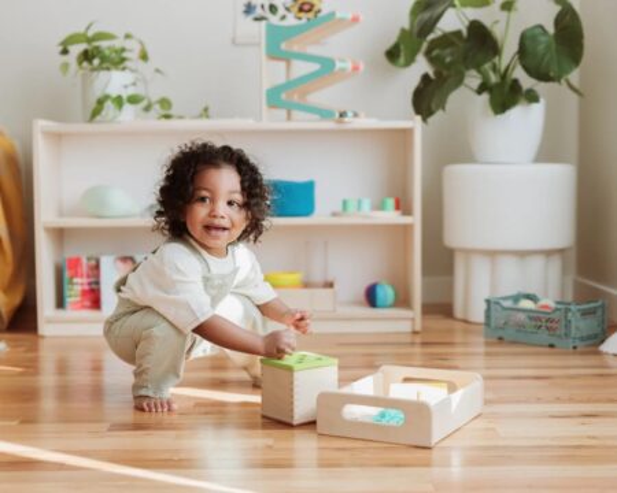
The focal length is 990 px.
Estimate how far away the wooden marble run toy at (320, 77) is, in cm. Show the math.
Edges: (325, 12), (325, 119)
True size ≈ 31.2 cm
Apparent size = 119 − 12 = 107 px
Depth = focal length × true size / apparent size = 990 × 31.2 / 107 = 288.7 cm
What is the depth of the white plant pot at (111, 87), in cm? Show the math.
Edges: (81, 90), (134, 90)
True size ≈ 16.0 cm
Apparent size = 134 − 81 = 53 px
Depth = focal length × true size / apparent size = 990 × 16.0 / 53 = 298.9 cm
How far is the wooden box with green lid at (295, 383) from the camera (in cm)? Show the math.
Edges: (260, 386), (338, 386)
True size ≈ 14.2 cm
Apparent size = 338 − 260 = 78 px
Depth = focal length × true size / apparent size = 990 × 14.2 / 78 = 180.2 cm
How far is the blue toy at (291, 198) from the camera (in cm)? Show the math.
Edges: (269, 198), (315, 198)
True size ≈ 13.4 cm
Apparent size = 315 − 269 = 46 px
Depth = focal length × true size / apparent size = 990 × 13.4 / 46 = 288.4 cm
